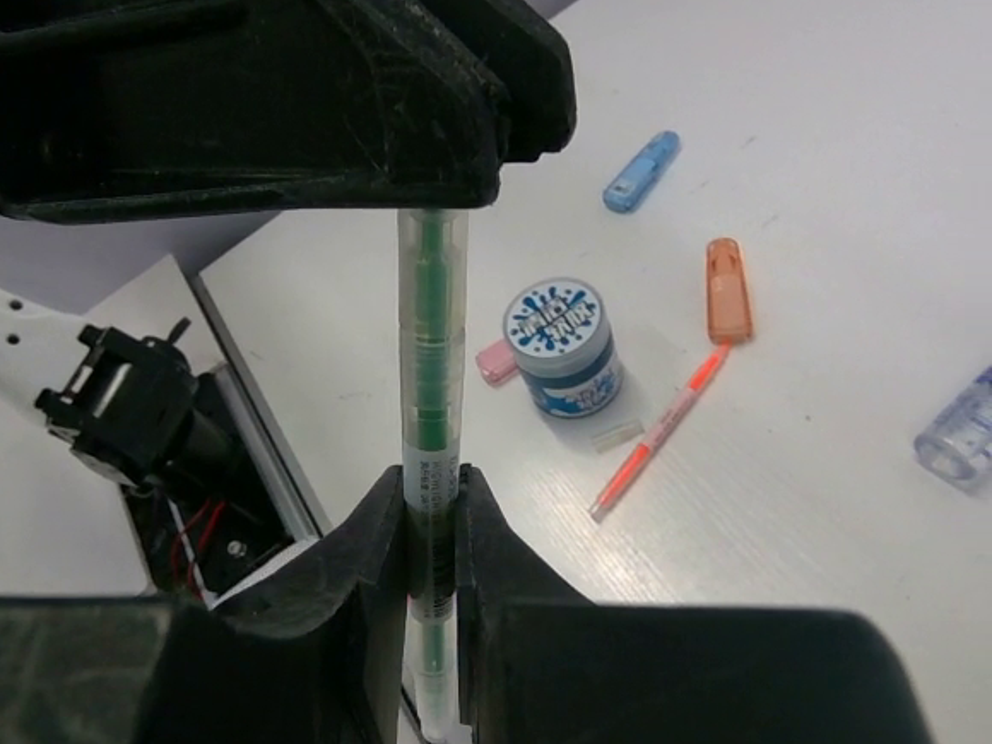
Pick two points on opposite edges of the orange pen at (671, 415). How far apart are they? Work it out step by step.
Physical span ≈ 14.4 cm
Opposite edges: (593, 516), (728, 344)
Apparent span = √((728 − 593)² + (516 − 344)²) = 219 px
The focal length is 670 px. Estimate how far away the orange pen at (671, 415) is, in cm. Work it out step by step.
Distance from the camera = focal length × physical span ÷ apparent span = 670 × 14.4 ÷ 219 = 44.1 cm
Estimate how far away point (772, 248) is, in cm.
46.3
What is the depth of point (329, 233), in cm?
63.7
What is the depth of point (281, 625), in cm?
6.6
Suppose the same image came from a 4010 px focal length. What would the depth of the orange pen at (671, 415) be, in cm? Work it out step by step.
Distance from the camera = focal length × physical span ÷ apparent span = 4010 × 14.4 ÷ 219 = 263.7 cm
